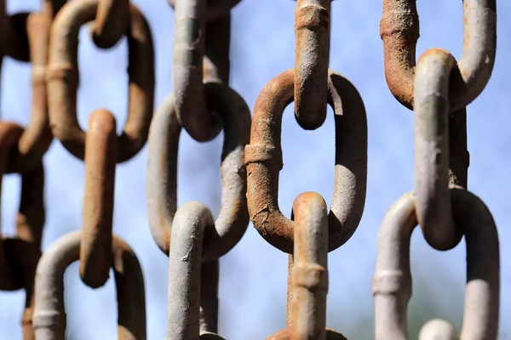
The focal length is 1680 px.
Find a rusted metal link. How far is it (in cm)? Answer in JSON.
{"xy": [434, 149], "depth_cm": 44.7}
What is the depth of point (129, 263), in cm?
53.6
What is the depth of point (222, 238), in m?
0.51
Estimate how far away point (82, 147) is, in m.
0.55
